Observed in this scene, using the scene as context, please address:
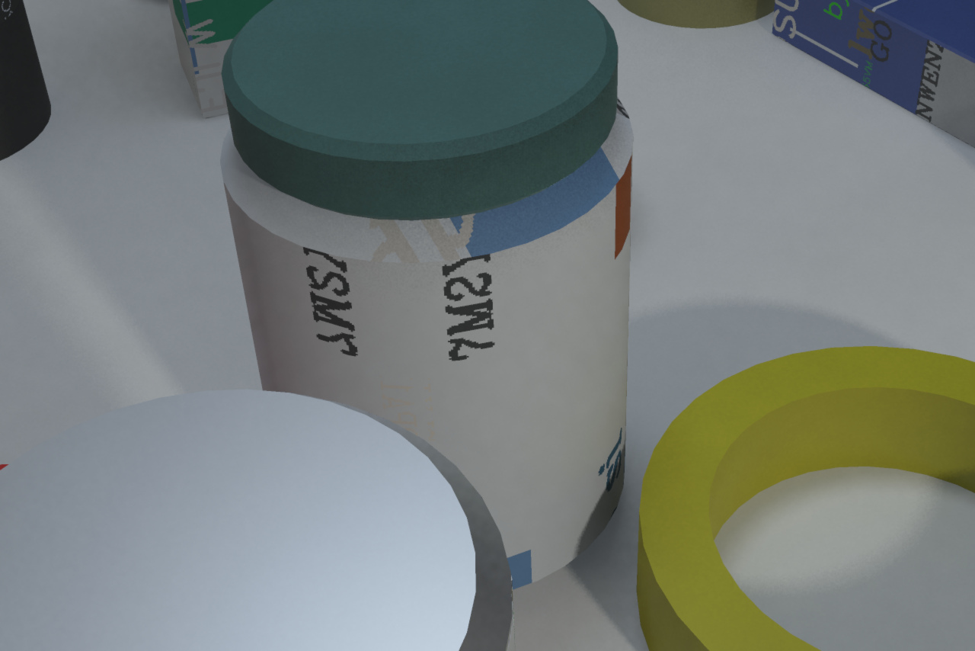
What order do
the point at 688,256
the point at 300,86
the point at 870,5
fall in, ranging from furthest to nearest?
1. the point at 870,5
2. the point at 688,256
3. the point at 300,86

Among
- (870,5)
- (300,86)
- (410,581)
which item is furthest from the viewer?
(870,5)

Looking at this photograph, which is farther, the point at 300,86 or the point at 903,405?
the point at 903,405

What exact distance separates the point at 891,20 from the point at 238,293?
20.8 cm

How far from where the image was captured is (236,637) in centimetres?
16.2

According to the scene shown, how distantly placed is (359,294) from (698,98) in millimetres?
232

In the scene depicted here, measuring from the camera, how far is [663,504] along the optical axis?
29.1cm

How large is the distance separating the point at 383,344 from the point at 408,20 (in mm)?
60

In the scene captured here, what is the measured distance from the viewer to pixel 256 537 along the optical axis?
173 mm

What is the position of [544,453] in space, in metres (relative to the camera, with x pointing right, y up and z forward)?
(0.011, -0.024, 0.279)

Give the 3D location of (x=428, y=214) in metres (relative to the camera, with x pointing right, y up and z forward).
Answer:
(-0.010, 0.018, 0.241)

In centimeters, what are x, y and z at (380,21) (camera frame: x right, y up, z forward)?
(-1.9, 5.5, 26.6)

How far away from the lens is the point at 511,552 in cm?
29.2

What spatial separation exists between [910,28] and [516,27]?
207 mm

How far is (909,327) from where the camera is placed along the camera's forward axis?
367mm

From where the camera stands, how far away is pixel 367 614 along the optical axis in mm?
164

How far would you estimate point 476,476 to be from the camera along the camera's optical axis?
0.906ft

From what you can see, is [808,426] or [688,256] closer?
[808,426]

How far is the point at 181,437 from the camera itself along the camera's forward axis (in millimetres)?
187

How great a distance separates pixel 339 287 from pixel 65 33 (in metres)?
0.296

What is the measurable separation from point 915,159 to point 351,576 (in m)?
0.301

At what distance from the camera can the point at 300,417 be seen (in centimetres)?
18.9

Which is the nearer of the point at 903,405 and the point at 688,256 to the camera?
the point at 903,405
